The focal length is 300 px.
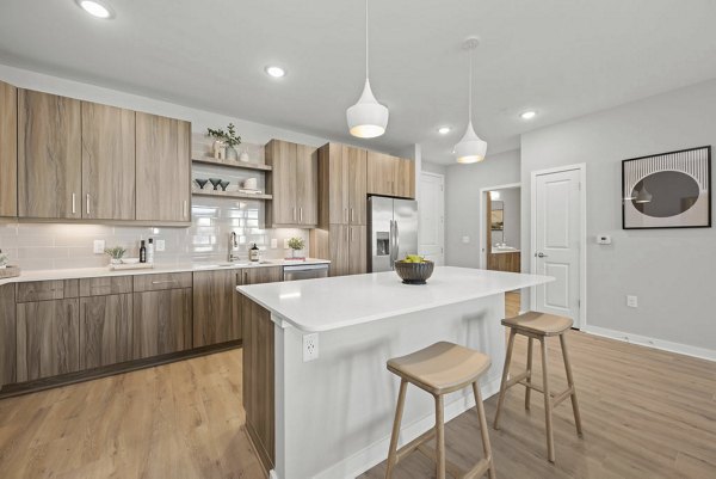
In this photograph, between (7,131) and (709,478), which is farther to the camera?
(7,131)

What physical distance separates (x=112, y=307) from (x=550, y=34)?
13.4ft

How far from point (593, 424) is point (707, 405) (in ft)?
3.19

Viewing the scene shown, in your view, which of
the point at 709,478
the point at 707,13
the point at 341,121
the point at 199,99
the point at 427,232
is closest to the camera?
the point at 709,478

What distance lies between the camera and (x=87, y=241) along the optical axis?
2918 mm

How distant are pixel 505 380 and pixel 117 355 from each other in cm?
307

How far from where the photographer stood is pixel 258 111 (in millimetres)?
3529

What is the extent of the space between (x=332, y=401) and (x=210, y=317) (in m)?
2.04

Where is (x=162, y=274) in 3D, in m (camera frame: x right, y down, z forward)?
(-1.80, 0.32, 2.76)

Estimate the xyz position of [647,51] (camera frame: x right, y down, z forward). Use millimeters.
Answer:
(2318, -1501, 2398)

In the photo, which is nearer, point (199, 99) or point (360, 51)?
point (360, 51)

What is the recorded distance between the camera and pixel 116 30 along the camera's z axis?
2.12 metres

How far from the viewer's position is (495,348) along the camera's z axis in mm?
2373

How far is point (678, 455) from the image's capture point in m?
1.63

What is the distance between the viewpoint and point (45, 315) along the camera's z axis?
2.32 m

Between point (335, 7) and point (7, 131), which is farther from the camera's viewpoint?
point (7, 131)

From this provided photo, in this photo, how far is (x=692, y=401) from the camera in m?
2.14

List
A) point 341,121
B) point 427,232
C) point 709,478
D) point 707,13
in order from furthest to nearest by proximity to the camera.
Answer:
point 427,232
point 341,121
point 707,13
point 709,478

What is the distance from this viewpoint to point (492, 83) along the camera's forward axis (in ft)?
9.41

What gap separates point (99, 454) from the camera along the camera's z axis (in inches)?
65.1

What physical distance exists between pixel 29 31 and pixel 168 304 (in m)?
2.27

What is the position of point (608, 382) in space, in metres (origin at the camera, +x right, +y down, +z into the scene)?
(2.02, 1.16, 2.42)

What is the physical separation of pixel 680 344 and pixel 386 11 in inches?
163
